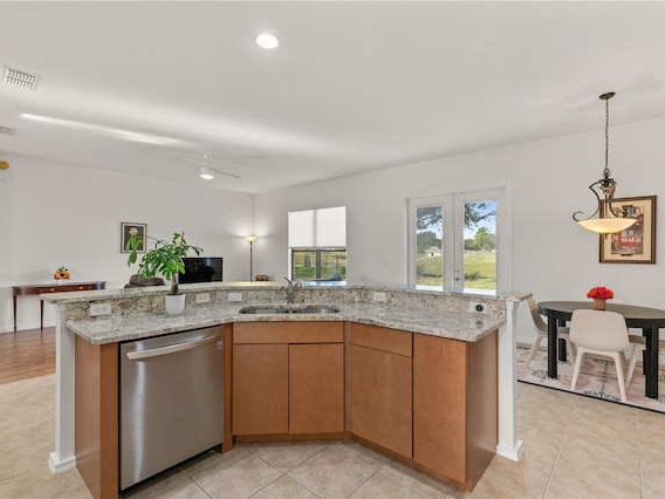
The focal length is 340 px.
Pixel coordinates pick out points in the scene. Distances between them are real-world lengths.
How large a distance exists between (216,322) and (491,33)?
102 inches

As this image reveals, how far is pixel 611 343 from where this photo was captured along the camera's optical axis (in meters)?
3.02

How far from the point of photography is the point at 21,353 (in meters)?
4.16

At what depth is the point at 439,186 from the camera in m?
5.35

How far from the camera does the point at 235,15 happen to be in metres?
2.08

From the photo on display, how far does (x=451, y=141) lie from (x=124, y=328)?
13.8 ft

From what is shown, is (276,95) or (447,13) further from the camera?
(276,95)

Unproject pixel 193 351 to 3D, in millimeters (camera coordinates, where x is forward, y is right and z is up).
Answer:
(1991, -818, -603)

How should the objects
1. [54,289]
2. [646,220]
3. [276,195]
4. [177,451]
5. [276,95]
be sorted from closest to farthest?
1. [177,451]
2. [276,95]
3. [646,220]
4. [54,289]
5. [276,195]

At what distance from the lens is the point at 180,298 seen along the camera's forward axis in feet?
7.35

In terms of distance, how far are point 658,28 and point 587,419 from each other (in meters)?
2.76

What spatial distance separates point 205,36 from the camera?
2.27 meters

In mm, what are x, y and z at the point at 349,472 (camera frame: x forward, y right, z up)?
(2006, 98, -1311)

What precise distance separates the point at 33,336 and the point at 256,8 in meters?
5.61

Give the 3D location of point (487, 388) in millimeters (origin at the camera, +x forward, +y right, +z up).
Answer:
(2061, 926, -830)

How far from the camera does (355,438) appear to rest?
230 cm

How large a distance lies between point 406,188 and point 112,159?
474cm

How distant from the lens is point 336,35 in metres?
2.27

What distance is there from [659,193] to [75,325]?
5484mm

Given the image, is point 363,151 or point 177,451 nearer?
point 177,451

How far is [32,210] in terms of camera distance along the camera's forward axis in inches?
210

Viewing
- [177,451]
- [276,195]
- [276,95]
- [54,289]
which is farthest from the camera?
[276,195]

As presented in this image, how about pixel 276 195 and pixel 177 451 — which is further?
pixel 276 195
